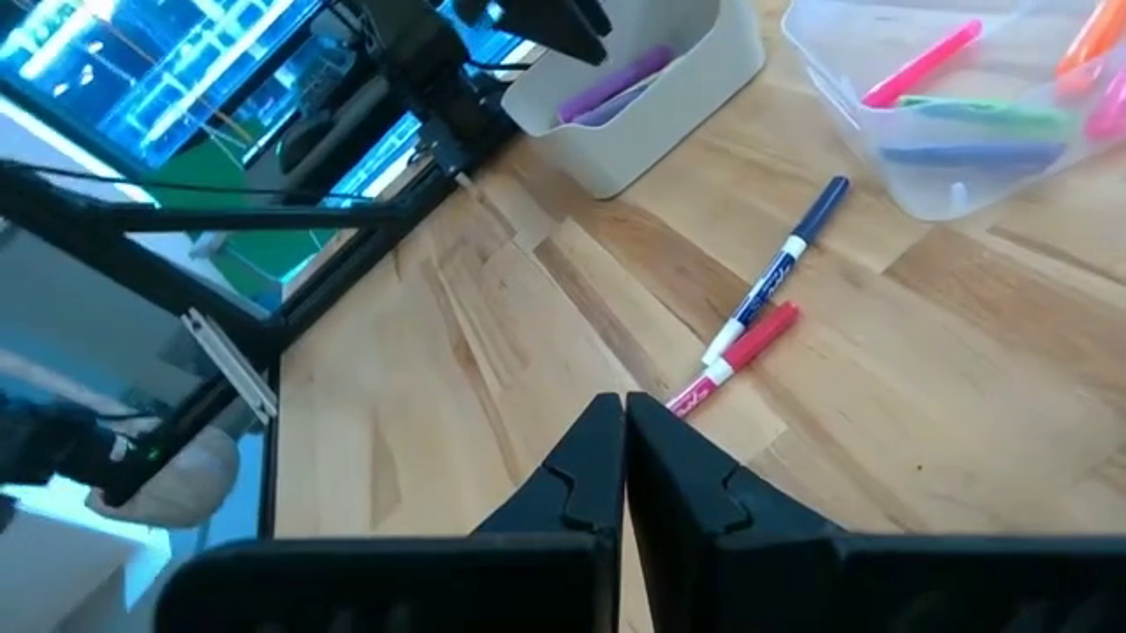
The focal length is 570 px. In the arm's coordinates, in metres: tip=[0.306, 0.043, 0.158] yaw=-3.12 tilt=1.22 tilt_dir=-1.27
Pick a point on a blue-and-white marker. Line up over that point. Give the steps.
Blue-and-white marker: at (785, 268)
Where the gripper would land: (883, 623)
Offset right in the image ≈ 0.014 m (measured in the arm's xy plane; from this camera angle, the point appears left of the landing spot)
Offset up in the image ≈ 0.178 m
Image right, in the arm's axes = (cos(yaw), sin(yaw)) = (cos(-3.12), sin(-3.12)) = (-1.000, -0.022)
Image up, in the arm's axes = (-sin(yaw), cos(yaw)) = (0.022, -1.000)
Move = offset right × image right + offset up × image up = 0.014 × (-1.000, -0.022) + 0.178 × (0.022, -1.000) = (-0.010, -0.178) m
New position = tip + move = (0.306, 0.043) + (-0.010, -0.178) = (0.296, -0.135) m
Length of the move = √((-0.010)² + (-0.178)²) = 0.178 m
Lined up before moving (within 0.02 m)? 0.178 ≥ 0.02, so no
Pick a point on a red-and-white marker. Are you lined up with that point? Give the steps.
Red-and-white marker: at (743, 349)
Where the gripper would land: (883, 623)
Offset right in the image ≈ -0.020 m
Offset up in the image ≈ 0.133 m
Image right, in the arm's axes = (cos(yaw), sin(yaw)) = (cos(-3.12), sin(-3.12)) = (-1.000, -0.022)
Image up, in the arm's axes = (-sin(yaw), cos(yaw)) = (0.022, -1.000)
Move = offset right × image right + offset up × image up = -0.020 × (-1.000, -0.022) + 0.133 × (0.022, -1.000) = (0.023, -0.133) m
New position = tip + move = (0.306, 0.043) + (0.023, -0.133) = (0.329, -0.090) m
Length of the move = √(0.023² + (-0.133)²) = 0.135 m
Lined up (within 0.02 m)? 0.135 ≥ 0.02, so no
